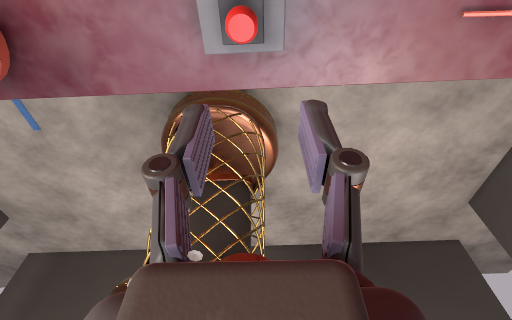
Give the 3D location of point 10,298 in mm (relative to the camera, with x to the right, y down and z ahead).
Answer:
(-1774, 1001, 1892)

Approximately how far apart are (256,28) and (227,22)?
0.103 feet

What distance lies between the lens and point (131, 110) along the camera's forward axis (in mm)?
1281

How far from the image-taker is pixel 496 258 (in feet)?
7.555

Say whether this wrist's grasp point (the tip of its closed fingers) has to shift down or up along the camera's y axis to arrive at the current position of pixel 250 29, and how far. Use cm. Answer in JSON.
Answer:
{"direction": "up", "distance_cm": 12.7}

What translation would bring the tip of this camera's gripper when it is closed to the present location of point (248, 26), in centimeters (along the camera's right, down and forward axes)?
(-0.8, -12.9, 14.2)

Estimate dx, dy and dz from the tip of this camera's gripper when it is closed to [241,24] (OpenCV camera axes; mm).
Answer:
(-15, -130, 141)

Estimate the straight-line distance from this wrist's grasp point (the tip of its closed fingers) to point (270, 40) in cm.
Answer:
22.7

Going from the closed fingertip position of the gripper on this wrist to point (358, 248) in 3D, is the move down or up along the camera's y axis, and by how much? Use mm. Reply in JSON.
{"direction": "down", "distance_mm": 41}

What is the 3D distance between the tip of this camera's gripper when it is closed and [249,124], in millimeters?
963

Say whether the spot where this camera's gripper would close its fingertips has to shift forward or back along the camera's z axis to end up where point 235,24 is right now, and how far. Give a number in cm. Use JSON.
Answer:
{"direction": "forward", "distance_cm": 14.1}

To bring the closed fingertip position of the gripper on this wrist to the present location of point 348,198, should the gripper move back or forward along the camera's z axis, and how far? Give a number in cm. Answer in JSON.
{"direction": "back", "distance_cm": 4.8}

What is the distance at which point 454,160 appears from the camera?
1523 millimetres

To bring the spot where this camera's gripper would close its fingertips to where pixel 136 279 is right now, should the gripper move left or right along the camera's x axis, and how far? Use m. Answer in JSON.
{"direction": "left", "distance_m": 0.016}

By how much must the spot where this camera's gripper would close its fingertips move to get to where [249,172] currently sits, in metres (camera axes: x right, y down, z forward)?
(-0.032, 0.074, 1.156)

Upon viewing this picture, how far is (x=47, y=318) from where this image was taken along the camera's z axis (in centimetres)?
178.2

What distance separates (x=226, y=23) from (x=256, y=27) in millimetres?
32

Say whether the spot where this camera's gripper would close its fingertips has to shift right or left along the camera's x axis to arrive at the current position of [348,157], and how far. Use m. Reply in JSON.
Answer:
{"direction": "right", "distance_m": 0.036}

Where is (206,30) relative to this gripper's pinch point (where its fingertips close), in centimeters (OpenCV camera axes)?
(-5.8, -14.1, 17.5)

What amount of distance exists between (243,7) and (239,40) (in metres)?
0.032
